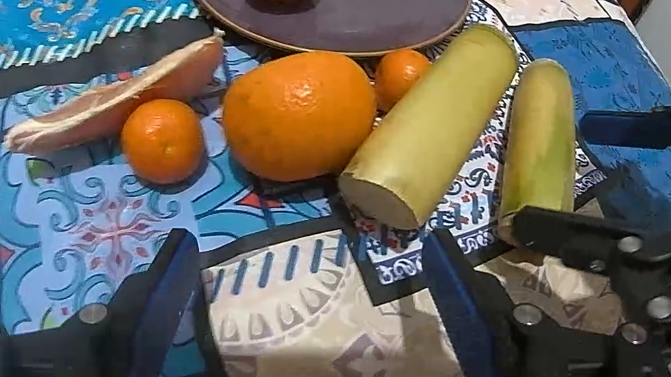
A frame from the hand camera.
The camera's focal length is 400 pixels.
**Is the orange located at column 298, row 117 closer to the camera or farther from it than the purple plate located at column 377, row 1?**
Closer

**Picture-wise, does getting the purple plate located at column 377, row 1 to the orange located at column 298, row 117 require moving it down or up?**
Down

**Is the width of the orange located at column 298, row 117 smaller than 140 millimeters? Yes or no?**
Yes

